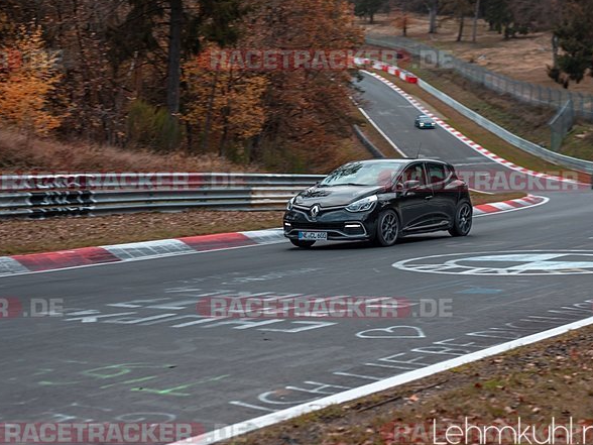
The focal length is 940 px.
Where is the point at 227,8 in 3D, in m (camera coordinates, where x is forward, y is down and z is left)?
(31.11, -7.06, 2.28)

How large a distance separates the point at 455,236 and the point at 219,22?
1494cm

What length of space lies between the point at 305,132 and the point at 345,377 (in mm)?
34676

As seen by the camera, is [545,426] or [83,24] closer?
[545,426]

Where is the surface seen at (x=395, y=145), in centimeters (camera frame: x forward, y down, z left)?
(6718, -548, -711)

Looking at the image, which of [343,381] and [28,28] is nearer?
[343,381]

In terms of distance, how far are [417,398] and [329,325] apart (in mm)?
2988

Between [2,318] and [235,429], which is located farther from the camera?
[2,318]

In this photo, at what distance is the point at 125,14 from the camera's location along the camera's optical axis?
37154mm

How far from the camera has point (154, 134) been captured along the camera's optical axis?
2943cm

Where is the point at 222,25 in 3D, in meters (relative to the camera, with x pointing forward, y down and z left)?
(31.19, -6.51, 2.45)

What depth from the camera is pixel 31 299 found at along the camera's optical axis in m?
11.3

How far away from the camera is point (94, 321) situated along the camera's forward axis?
976cm

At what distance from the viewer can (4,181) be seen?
61.3 feet

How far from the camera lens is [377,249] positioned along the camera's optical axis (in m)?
16.6

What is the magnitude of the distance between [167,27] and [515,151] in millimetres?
36546

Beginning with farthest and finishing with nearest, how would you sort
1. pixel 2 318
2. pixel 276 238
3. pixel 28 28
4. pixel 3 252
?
pixel 28 28
pixel 276 238
pixel 3 252
pixel 2 318

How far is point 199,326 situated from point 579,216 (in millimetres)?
16942

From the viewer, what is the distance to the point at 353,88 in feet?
150

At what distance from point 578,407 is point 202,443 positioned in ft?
8.00

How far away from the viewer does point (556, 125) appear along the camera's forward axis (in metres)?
66.7

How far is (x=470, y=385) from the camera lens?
6805 millimetres

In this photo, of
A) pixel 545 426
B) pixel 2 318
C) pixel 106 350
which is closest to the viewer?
pixel 545 426
